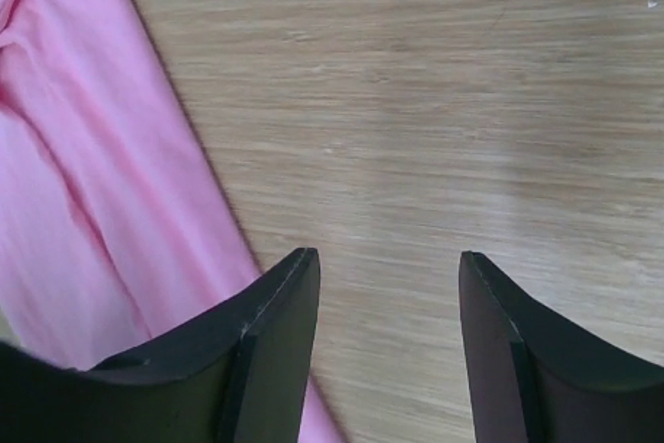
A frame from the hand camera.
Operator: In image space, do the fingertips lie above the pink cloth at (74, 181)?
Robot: No.
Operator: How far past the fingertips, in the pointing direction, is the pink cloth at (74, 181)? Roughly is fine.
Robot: Looks like 6 inches.
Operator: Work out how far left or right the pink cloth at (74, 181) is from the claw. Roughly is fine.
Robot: Probably 8 inches left.
